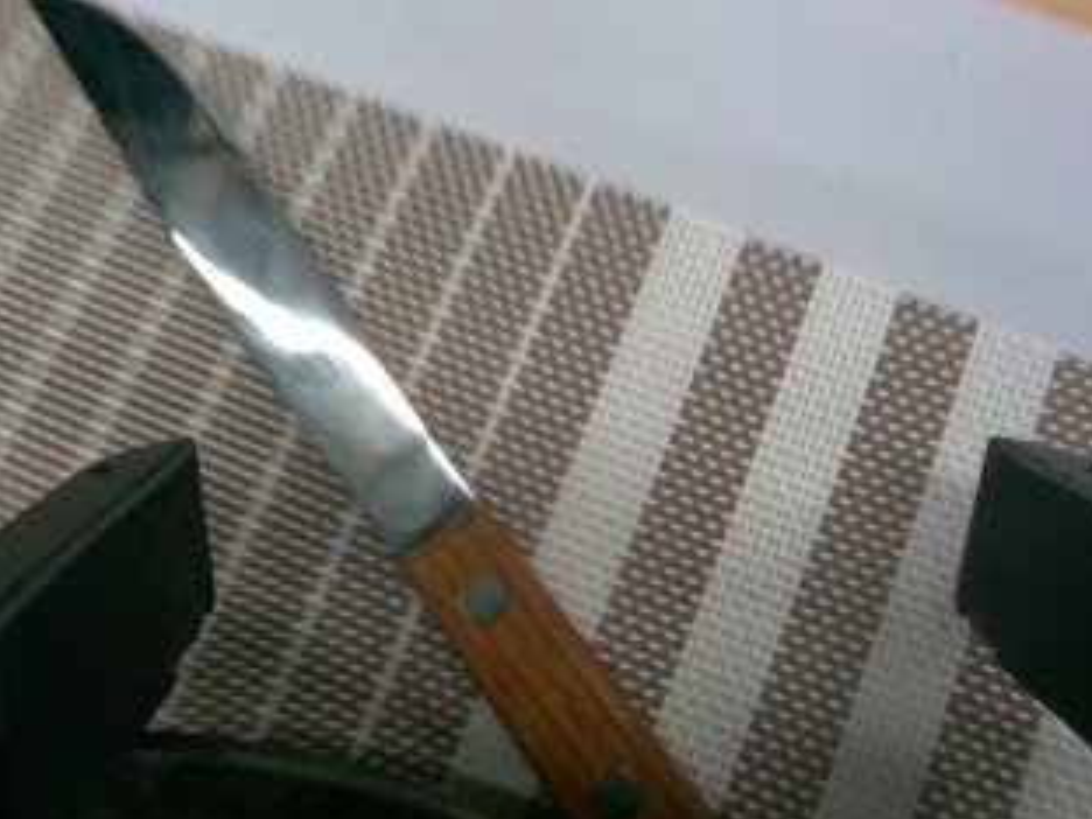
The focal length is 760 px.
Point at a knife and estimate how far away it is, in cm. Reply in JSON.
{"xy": [596, 754], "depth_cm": 9.1}
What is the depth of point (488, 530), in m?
0.10
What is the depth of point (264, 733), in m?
0.10
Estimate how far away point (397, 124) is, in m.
0.11
